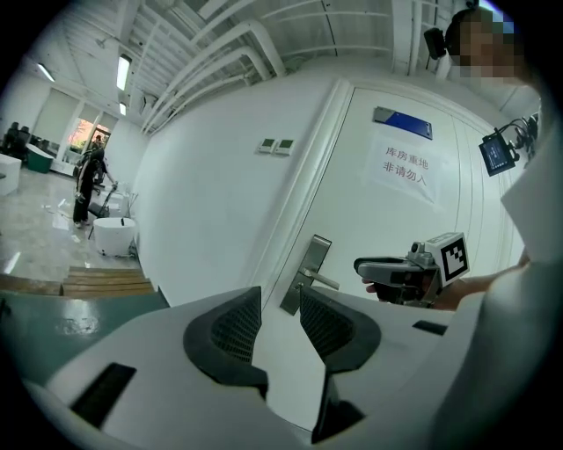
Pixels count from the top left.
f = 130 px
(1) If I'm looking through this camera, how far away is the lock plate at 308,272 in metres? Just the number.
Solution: 0.468
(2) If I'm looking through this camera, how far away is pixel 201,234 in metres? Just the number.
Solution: 0.767
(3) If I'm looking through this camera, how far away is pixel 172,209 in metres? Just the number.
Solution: 1.022
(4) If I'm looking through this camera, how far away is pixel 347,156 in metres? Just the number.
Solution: 0.479
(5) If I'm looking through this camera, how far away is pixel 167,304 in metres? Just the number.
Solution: 0.902
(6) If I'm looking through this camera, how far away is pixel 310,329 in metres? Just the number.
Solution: 0.080
